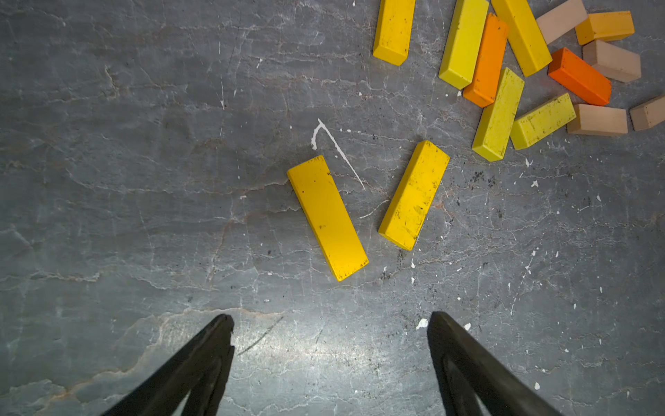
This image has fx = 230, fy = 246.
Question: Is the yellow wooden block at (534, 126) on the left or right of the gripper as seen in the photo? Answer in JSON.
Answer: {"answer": "right"}

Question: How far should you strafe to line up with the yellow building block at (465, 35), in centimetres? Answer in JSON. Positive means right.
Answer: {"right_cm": 13.2}

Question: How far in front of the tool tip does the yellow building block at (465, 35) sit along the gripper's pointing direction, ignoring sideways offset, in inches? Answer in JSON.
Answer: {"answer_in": 8.3}

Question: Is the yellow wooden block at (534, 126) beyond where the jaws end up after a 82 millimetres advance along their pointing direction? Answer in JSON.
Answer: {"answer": true}

